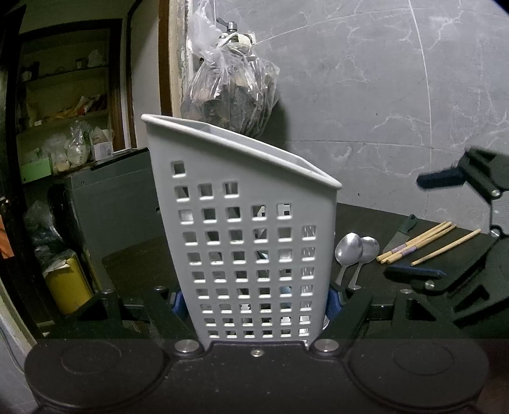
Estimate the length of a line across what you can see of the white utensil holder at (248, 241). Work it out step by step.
Physical size ~ 6.8 cm
Edges: (164, 229), (333, 250)
Apparent size = sqrt((333 - 164)**2 + (250 - 229)**2) = 170 px
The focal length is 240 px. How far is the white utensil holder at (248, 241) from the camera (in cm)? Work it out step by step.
Distance = focal length * physical size / apparent size = 240 * 6.8 / 170 = 9.6 cm
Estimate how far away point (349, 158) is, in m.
0.485
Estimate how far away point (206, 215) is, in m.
0.091
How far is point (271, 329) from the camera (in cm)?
10.9
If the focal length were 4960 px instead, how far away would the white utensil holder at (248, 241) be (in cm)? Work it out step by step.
Distance = focal length * physical size / apparent size = 4960 * 6.8 / 170 = 198.4 cm
